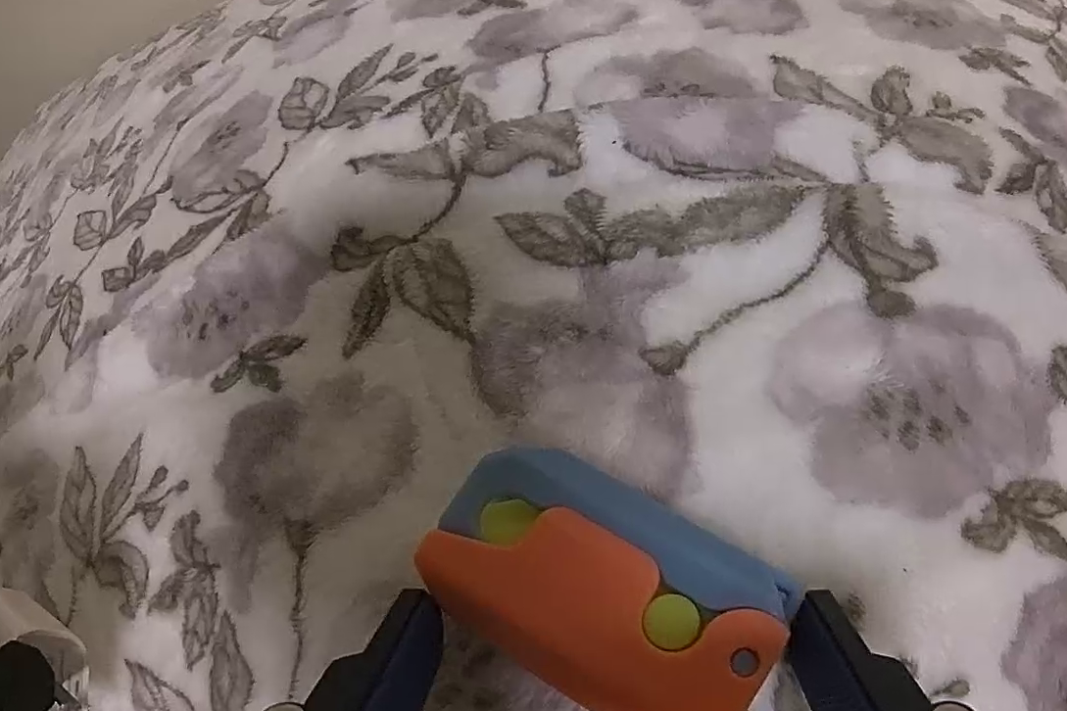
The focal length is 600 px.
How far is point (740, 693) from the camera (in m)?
0.10
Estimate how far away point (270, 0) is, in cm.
26.5
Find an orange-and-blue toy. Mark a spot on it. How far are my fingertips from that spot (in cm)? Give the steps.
Where the fingertips would meet: pixel (615, 608), depth ~ 12.9 cm
Orange-and-blue toy: pixel (643, 616), depth ~ 10.5 cm
Ahead = object depth - fingertip depth = 10.5 - 12.9 = -2.4 cm
Right of the fingertips ~ 0.5 cm
Down from the fingertips ~ -0.5 cm
Straight-line distance = sqrt(ahead**2 + right**2 + down**2) = sqrt((-2.4)**2 + 0.5**2 + (-0.5)**2) = 2.5 cm
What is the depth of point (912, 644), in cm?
11.3
